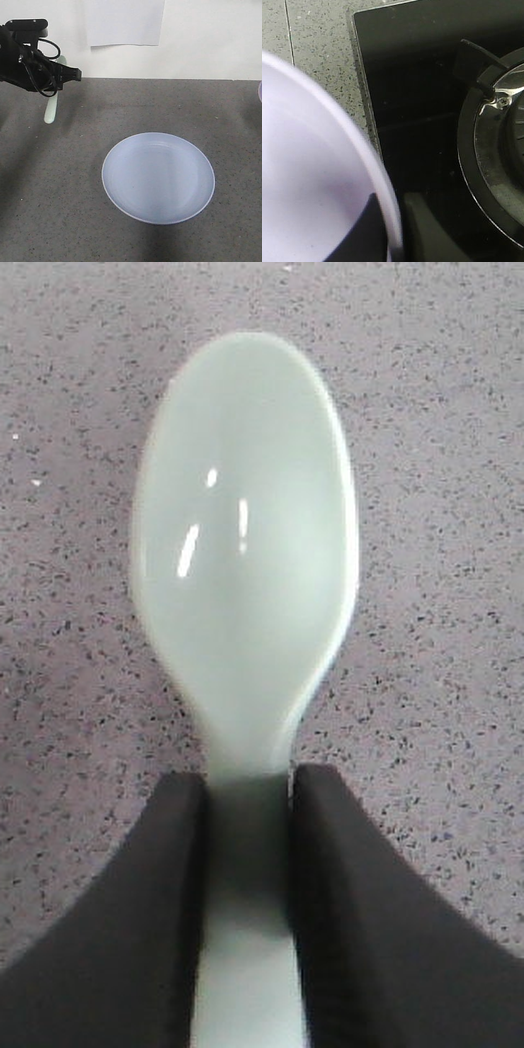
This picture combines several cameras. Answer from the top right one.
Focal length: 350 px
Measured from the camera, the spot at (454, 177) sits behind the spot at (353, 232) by 18.1 centimeters.
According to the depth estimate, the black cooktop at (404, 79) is 30.6 centimeters from the camera.
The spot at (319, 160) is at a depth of 14.8 centimeters.
